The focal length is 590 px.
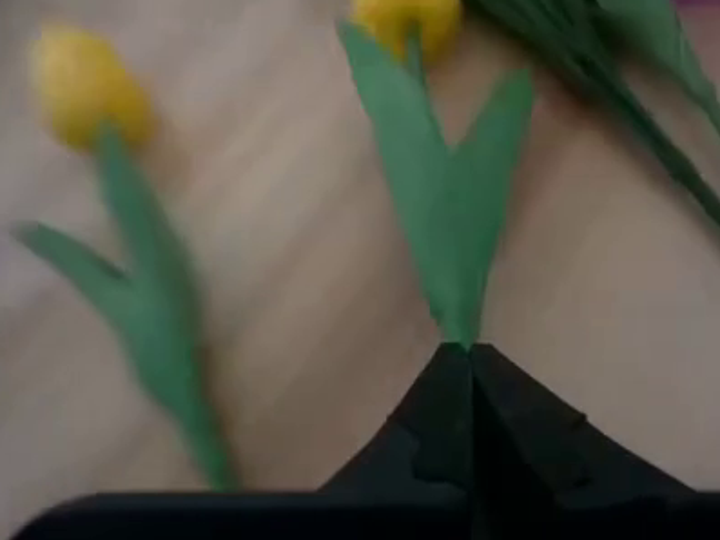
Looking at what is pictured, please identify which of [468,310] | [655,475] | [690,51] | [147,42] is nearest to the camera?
[655,475]

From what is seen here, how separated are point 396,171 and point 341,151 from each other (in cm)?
3.1

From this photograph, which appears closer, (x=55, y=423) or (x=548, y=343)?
(x=548, y=343)

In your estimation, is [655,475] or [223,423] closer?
[655,475]

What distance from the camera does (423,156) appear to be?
0.163 meters

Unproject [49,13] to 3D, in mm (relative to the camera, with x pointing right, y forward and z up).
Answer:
(-130, 261, 108)

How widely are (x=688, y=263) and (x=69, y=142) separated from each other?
200 mm

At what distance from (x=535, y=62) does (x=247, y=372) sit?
0.132m

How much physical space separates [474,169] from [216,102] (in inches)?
4.00

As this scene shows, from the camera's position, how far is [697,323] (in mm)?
140

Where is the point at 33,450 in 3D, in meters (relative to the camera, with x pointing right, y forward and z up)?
(-0.091, 0.173, -0.051)

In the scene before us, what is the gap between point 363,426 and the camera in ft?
0.495

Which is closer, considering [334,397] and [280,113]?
[334,397]

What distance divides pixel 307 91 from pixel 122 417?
0.119 metres

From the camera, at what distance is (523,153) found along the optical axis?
0.173m

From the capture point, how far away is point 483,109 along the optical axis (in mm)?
180

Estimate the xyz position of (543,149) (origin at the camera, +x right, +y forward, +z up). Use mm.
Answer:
(55, 172, 36)

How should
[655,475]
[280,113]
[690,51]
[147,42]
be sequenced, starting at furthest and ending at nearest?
[147,42], [280,113], [690,51], [655,475]

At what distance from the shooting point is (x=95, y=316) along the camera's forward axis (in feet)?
0.615

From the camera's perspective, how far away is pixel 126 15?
248 millimetres

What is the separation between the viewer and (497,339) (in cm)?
15.1

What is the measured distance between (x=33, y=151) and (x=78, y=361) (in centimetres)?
9.1

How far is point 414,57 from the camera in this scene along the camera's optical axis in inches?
7.47
